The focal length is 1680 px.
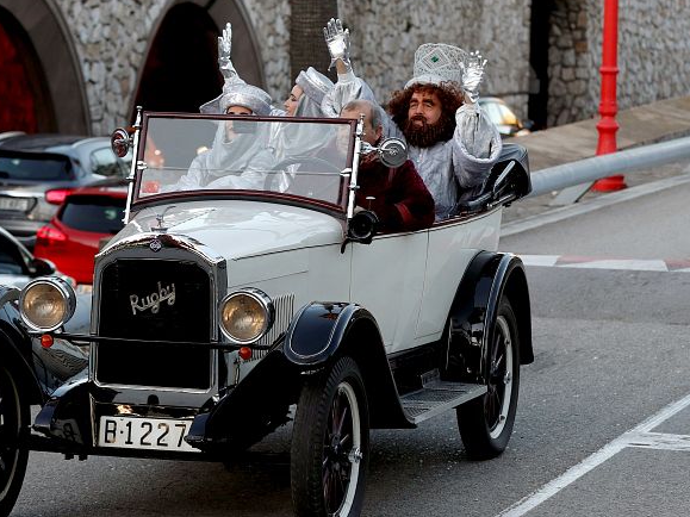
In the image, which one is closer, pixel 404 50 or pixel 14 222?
pixel 14 222

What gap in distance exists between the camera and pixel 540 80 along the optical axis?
40251 mm

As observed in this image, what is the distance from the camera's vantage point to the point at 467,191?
8971 millimetres

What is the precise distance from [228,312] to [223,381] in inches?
13.3

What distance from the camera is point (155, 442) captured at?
669 cm

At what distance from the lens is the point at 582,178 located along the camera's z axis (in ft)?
61.7

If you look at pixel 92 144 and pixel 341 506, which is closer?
pixel 341 506

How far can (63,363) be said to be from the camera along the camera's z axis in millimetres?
7283

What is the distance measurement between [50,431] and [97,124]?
17594mm

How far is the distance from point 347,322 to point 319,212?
933 mm

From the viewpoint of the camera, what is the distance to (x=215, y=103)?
9.05 meters

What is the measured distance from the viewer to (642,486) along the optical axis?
7685mm

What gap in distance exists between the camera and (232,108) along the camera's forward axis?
340 inches

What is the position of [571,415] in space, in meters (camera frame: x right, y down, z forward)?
(1.26, 0.87, 9.37)

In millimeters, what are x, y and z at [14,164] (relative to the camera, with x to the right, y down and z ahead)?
(-3697, -1048, 18857)

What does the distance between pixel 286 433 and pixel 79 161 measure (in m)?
10.5

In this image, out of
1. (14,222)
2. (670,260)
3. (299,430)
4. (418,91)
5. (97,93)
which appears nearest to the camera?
(299,430)

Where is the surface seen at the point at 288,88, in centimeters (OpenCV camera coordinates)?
(-91, -275, 2729)

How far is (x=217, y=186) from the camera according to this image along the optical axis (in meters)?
7.58

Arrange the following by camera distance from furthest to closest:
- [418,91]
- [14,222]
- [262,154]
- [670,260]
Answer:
[14,222]
[670,260]
[418,91]
[262,154]

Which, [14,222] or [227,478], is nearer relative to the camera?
[227,478]

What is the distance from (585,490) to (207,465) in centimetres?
186

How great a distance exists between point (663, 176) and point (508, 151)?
529 inches
